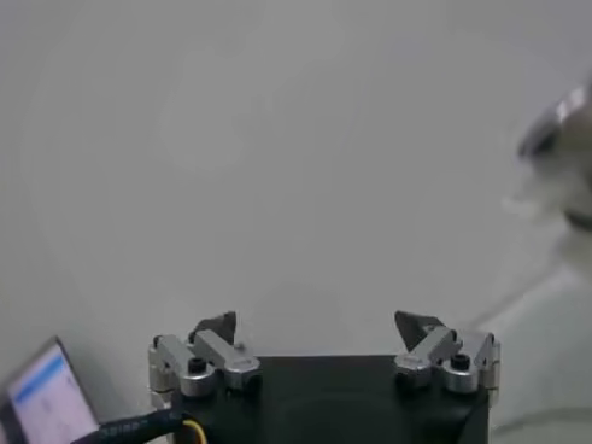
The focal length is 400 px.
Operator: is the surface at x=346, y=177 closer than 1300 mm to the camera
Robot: Yes
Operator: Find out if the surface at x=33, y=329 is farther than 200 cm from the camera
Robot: No
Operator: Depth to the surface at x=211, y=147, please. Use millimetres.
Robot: It's 704 mm away.
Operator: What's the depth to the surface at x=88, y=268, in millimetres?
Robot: Approximately 774 mm.
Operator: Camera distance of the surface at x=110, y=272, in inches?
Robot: Roughly 30.1 in.
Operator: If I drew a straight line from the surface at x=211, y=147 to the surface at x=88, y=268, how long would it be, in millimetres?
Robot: approx 348 mm
